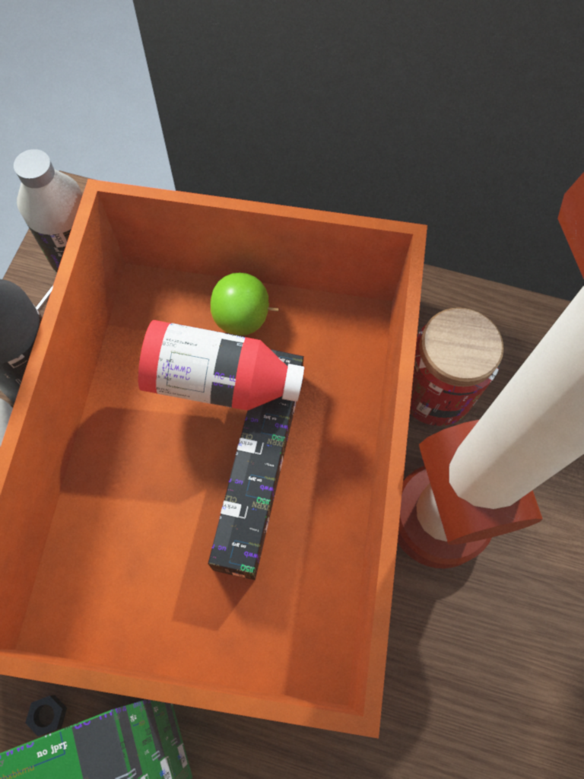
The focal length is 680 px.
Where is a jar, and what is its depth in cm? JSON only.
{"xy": [453, 365], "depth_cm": 54.7}
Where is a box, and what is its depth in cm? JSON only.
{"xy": [253, 484], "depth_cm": 57.0}
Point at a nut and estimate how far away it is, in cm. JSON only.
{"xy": [35, 713], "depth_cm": 53.8}
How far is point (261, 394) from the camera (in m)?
0.557
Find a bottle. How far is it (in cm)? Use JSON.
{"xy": [214, 367], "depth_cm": 54.5}
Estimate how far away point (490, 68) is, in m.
0.773
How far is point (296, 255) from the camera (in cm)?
64.0
